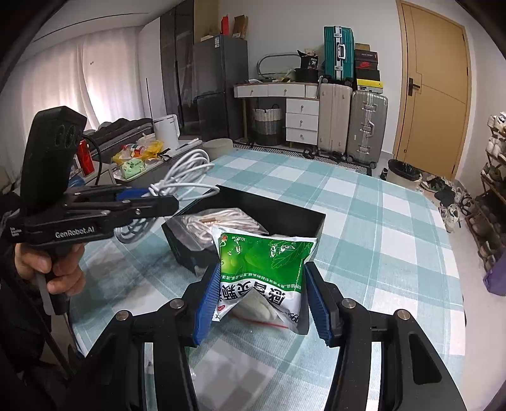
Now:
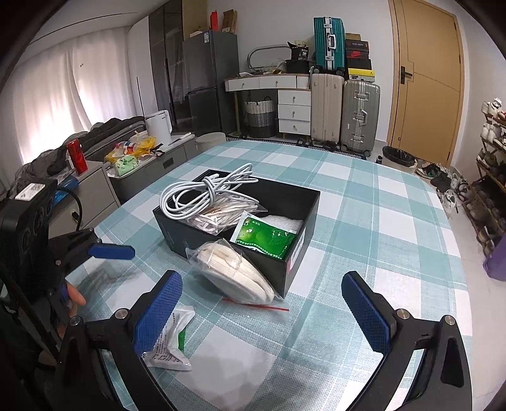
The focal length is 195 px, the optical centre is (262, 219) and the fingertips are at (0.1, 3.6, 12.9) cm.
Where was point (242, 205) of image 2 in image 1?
[244, 222]
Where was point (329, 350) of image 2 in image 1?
[325, 365]
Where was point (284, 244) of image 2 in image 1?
[287, 262]
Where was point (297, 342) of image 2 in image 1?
[296, 357]
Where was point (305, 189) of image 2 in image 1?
[310, 211]
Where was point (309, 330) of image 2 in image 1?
[308, 346]
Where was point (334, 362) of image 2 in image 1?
[329, 376]
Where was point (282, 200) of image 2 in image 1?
[287, 217]
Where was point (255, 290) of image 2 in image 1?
[258, 308]
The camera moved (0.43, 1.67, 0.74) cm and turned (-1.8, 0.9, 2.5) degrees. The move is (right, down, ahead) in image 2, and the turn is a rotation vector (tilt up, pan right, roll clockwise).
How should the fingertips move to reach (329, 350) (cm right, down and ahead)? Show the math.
Match in image 1: (325, 365)
Lens distortion: too large to triangulate
Depth ≈ 15.0 cm
Right of the camera ≈ 6.6 cm
Down from the camera ≈ 12.8 cm
From the fingertips = (right, down, depth) − fingertips = (6.6, 12.8, 15.0) − (0.1, 3.6, 12.9) = (6.5, 9.2, 2.1) cm
Between the fingers? no
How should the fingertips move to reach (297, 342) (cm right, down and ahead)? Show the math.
Match in image 1: (296, 357)
Lens distortion: too large to triangulate
Depth ≈ 16.1 cm
Right of the camera ≈ 3.4 cm
Down from the camera ≈ 12.2 cm
From the fingertips = (right, down, depth) − fingertips = (3.4, 12.2, 16.1) − (0.1, 3.6, 12.9) = (3.3, 8.6, 3.2) cm
Between the fingers? no
